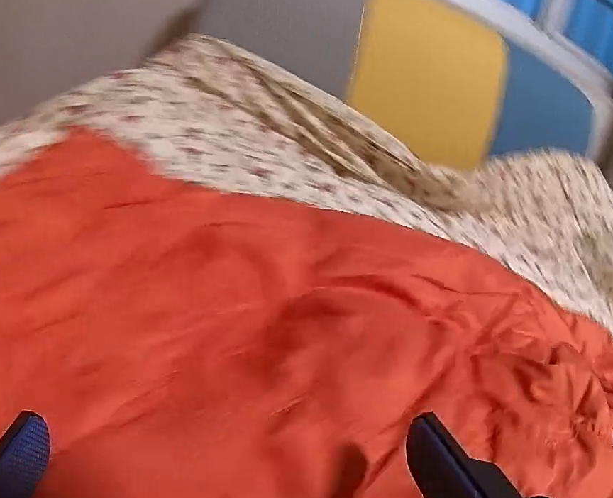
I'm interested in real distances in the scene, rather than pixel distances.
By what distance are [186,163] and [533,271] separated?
1.966 feet

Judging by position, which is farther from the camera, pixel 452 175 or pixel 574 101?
pixel 574 101

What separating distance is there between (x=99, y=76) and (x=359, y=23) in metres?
0.841

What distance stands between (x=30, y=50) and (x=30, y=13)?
0.136 m

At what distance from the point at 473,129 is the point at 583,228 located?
0.409m

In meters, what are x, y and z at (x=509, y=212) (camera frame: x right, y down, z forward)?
(0.538, -0.106, 1.068)

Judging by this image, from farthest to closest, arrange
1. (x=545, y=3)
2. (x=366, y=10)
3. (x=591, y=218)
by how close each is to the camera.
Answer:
(x=545, y=3) > (x=591, y=218) > (x=366, y=10)

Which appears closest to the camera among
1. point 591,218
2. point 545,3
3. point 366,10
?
point 366,10

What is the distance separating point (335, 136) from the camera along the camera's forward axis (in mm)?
943

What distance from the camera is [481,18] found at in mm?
1205

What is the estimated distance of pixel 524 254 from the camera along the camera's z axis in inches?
29.89

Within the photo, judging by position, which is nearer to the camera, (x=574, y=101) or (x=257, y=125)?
(x=257, y=125)

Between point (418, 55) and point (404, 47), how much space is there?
1.53 inches

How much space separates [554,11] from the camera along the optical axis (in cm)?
117.0

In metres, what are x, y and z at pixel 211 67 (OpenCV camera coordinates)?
(-0.191, -0.401, 0.882)

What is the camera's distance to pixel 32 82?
47.88 inches

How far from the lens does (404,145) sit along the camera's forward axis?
93.5cm

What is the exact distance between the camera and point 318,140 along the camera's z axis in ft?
3.107

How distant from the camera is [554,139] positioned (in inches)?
41.66

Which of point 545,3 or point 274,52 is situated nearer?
point 274,52

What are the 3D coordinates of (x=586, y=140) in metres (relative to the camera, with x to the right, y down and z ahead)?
(0.846, -0.338, 1.084)

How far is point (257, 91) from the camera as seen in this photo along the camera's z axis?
2.989 ft

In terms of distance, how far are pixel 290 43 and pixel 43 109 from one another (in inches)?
21.50
